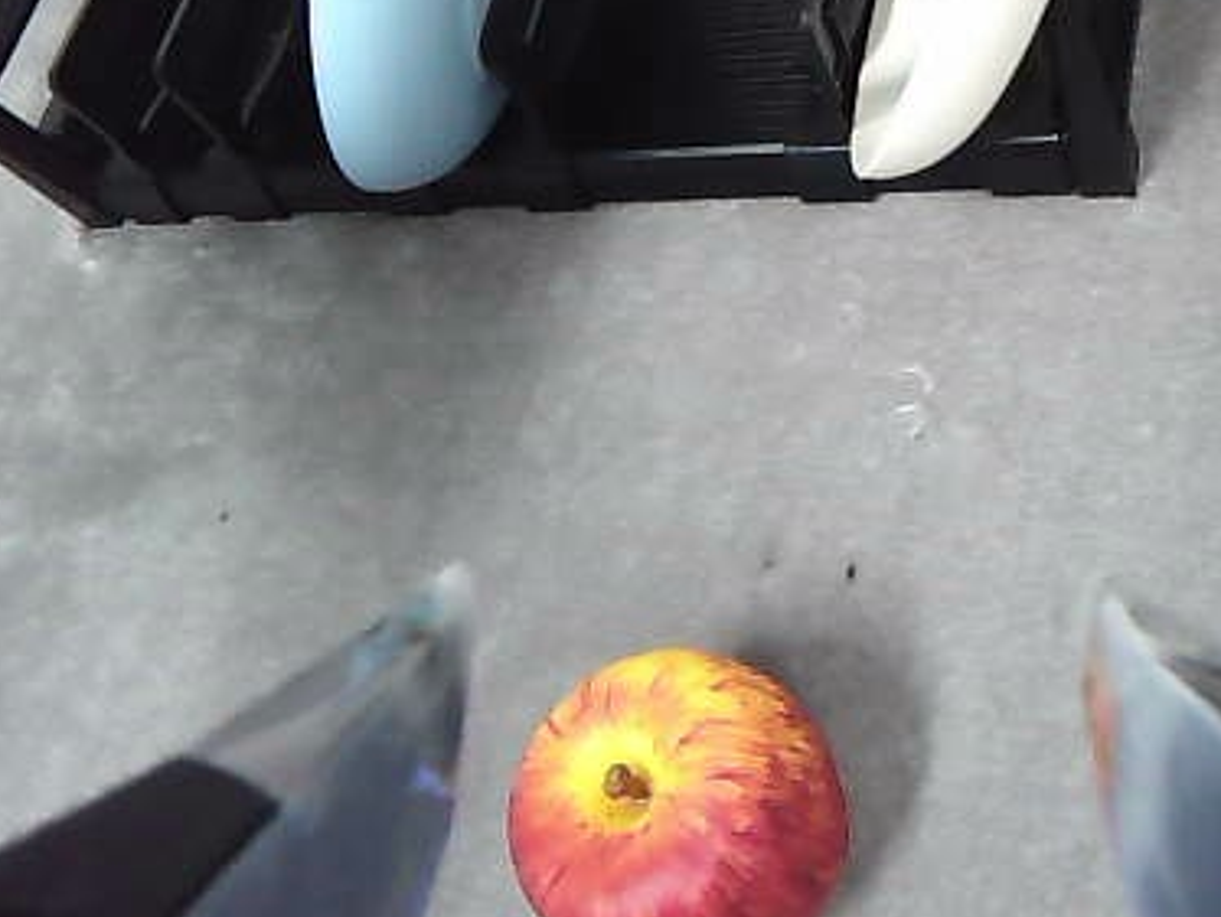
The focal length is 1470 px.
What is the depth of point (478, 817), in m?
0.393
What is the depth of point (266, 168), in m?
0.509
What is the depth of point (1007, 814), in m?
0.347
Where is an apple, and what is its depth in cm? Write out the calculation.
Position in the image: (680, 817)
Edge pixels: (528, 893), (828, 743)
Size in the image = √((828 - 528)² + (893 - 743)²) = 335 px
Actual size ≈ 7.2 cm
Distance = focal length × actual size / size in the image = 1470 × 7.2 / 335 = 31.6 cm
